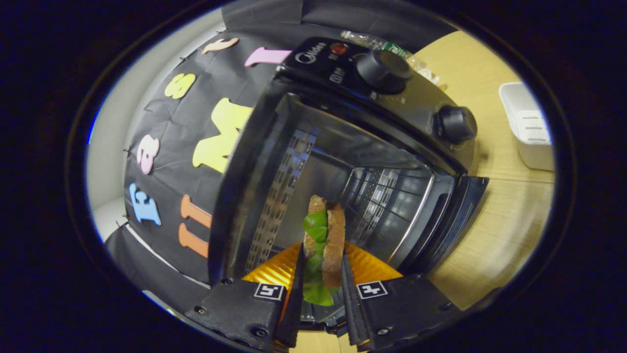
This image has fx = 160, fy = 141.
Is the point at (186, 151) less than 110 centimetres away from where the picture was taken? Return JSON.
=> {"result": true}
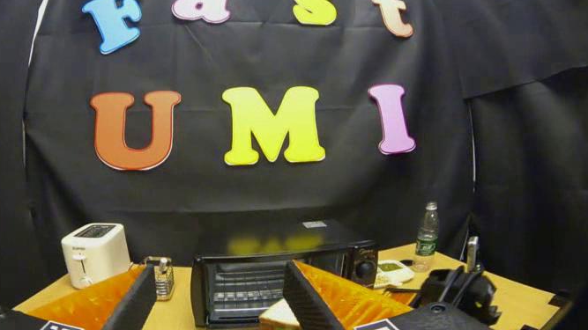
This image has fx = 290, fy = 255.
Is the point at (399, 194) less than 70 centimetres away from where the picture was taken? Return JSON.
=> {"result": false}
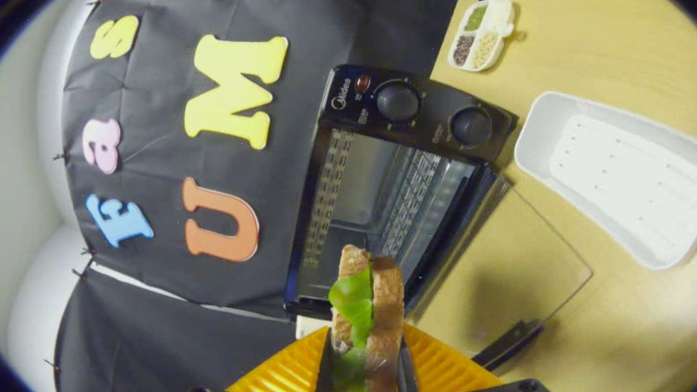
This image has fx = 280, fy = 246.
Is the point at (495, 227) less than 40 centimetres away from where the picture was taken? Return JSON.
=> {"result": true}
